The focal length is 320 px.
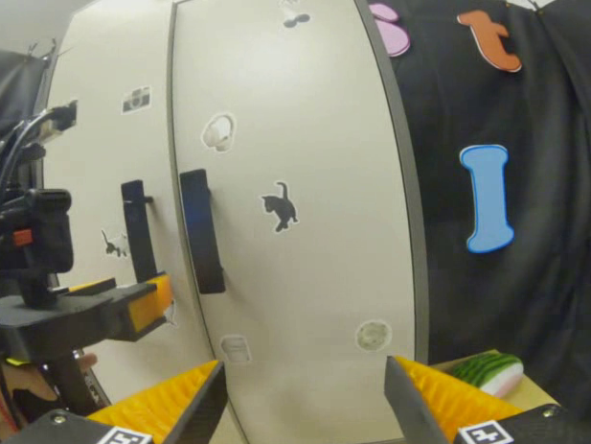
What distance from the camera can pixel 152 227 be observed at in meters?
0.319

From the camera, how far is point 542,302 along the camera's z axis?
0.606 meters

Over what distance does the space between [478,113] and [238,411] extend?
0.834m

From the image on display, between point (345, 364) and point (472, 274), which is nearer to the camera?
point (345, 364)

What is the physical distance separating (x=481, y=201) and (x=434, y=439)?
2.282 feet

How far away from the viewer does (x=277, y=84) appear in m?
0.304

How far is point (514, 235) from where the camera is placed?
0.614 m

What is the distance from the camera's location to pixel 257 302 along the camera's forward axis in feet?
1.041

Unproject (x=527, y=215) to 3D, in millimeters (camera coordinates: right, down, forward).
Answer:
(577, -28, 602)

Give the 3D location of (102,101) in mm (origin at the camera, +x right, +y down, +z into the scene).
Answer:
(-257, -188, 320)

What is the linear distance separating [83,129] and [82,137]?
0.041 ft

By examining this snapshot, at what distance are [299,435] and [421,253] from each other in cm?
33.2

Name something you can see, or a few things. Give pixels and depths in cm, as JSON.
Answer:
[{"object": "pale cabinet", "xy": [261, 174], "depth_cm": 31.0}]

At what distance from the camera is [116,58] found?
31.7 centimetres

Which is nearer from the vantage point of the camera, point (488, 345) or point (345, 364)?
point (345, 364)

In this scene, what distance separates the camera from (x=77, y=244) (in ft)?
1.093

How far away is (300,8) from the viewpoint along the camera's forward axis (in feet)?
0.967
